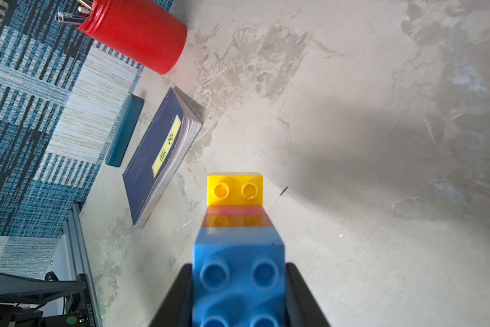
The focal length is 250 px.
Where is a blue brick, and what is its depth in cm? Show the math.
Position in the image: (238, 256)
Edges: (193, 295), (284, 295)
Apparent span = 284 - 193 = 91 px
Real span ≈ 2.8 cm
Depth = focal length · real span / apparent span = 250 · 2.8 / 91 = 7.7 cm
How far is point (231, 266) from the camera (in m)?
0.080
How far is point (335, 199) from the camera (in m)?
0.210
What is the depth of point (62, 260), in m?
0.593
